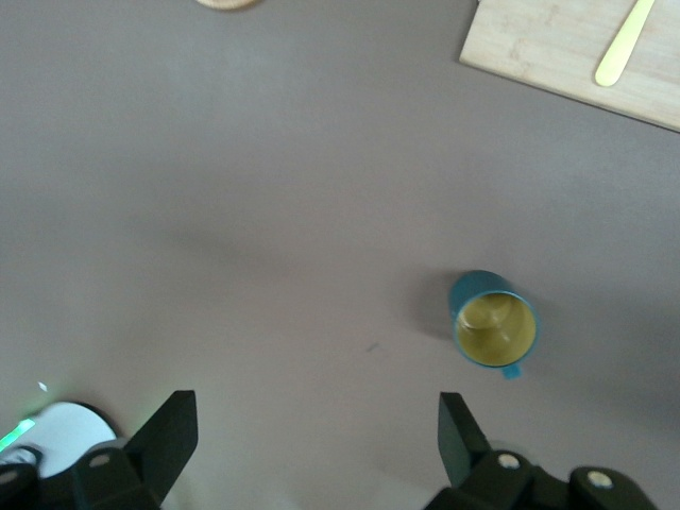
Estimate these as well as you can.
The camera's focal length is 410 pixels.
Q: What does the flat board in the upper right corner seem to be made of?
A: It seems to be made of pale wood or bamboo.
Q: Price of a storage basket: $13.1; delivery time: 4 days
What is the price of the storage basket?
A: $13.1
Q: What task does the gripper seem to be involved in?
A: It seems to be handling or tidying kitchen items on a flat surface.
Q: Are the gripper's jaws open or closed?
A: Open
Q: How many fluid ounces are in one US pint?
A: There are 16 US fluid ounces in one US pint.
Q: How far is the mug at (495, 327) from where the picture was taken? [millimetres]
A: 483
